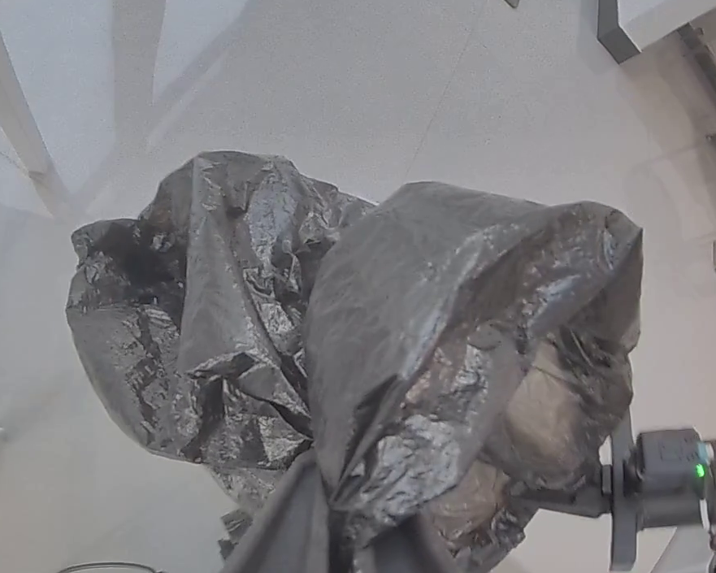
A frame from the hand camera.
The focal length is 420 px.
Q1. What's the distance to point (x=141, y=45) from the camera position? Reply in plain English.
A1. Point (x=141, y=45) appears at a camera distance of 49.3 centimeters.

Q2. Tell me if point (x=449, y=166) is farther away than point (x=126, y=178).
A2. Yes.

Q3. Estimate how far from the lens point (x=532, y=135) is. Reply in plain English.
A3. Relative to the camera, point (x=532, y=135) sits at a depth of 89.5 centimeters.

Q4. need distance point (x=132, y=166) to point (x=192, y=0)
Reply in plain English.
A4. Measured in 3D, the distance from point (x=132, y=166) to point (x=192, y=0) is 30.3 centimeters.

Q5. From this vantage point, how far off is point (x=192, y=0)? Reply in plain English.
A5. From where the picture was taken, point (x=192, y=0) is about 53.4 centimeters away.

